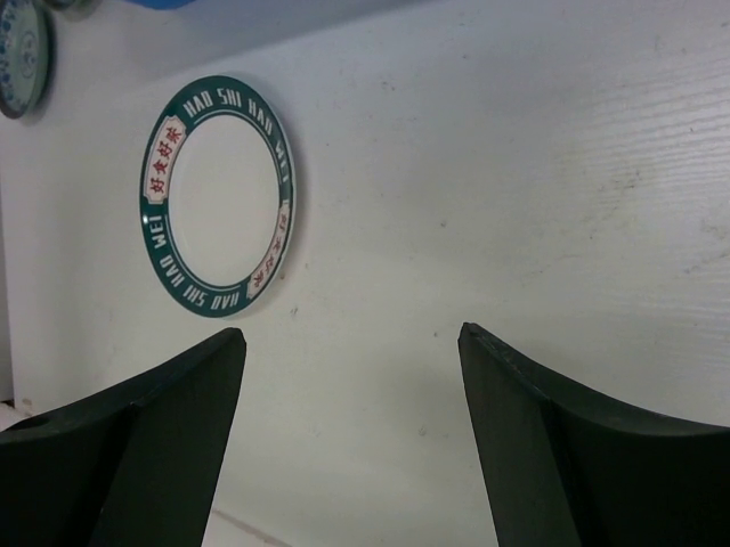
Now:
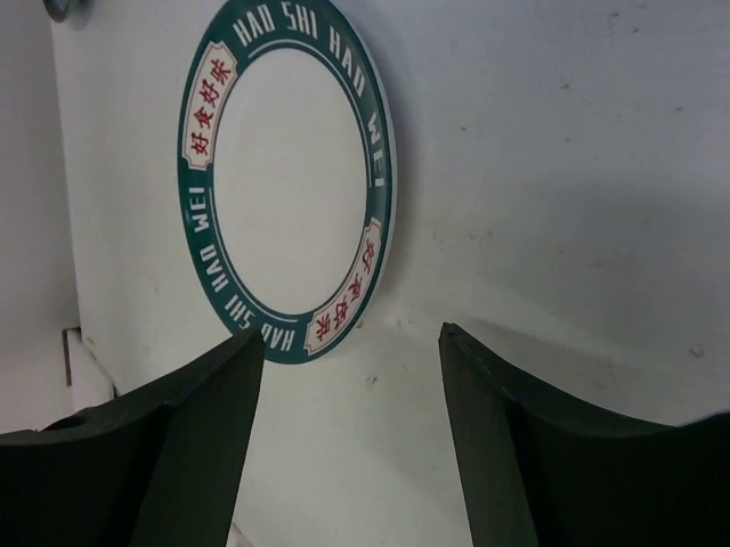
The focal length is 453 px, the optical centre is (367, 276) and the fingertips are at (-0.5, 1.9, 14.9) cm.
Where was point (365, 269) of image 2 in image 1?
[282, 231]
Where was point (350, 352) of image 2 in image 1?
[278, 295]
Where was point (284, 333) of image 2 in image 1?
[231, 296]
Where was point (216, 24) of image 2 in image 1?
[170, 105]
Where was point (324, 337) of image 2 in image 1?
[260, 284]
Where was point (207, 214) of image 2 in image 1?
[164, 234]
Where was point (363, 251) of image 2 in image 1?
[279, 222]
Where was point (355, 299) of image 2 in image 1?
[278, 250]
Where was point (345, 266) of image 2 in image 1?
[269, 236]
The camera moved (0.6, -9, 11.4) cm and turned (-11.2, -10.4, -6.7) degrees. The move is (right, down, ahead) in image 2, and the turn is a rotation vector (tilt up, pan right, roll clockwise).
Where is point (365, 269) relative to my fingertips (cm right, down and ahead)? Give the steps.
Match in image 1: (282, 231)
Lens distortion: small
Without the rotation = (282, 231) rotated by (11.2, 10.4, 6.7) degrees = (375, 135)
Parallax in y = 135 - 269 = -134 px
Pixels from centre = 135 - 276 = -141 px
Depth = (focal length · move down - pixels from centre · move ahead) / parallax = (453 · (-9) - (-141) · 11.4) / (-134) = (-4077 - (-1607.4)) / (-134) = -2469.6 / (-134) = 18.4 cm
Right of the camera = (x - centre x) · depth / focal length = (365 - 367) · 18.4 / 453 = -0.1 cm
Down from the camera = (y - centre y) · depth / focal length = (269 - 276) · 18.4 / 453 = -0.3 cm
Offset = (right, down, depth) - fingertips = (-0.1, -0.3, 18.4) - (-0.5, 1.9, 14.9) = (0.4, -2.2, 3.5) cm
If I closed now, would that point be between the fingertips? no
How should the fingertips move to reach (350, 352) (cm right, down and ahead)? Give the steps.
Match in image 1: (278, 295)
Lens distortion: small
Without the rotation = (278, 295) rotated by (11.2, 10.4, 6.7) degrees = (364, 201)
Parallax in y = 201 - 352 = -151 px
Pixels from centre = 201 - 276 = -75 px
Depth = (focal length · move down - pixels from centre · move ahead) / parallax = (453 · (-9) - (-75) · 11.4) / (-151) = (-4077 - (-855)) / (-151) = -3222 / (-151) = 21.3 cm
Right of the camera = (x - centre x) · depth / focal length = (350 - 367) · 21.3 / 453 = -0.8 cm
Down from the camera = (y - centre y) · depth / focal length = (352 - 276) · 21.3 / 453 = 3.6 cm
Offset = (right, down, depth) - fingertips = (-0.8, 3.6, 21.3) - (-0.5, 1.9, 14.9) = (-0.3, 1.7, 6.4) cm
If I closed now, would that point be between the fingertips? no
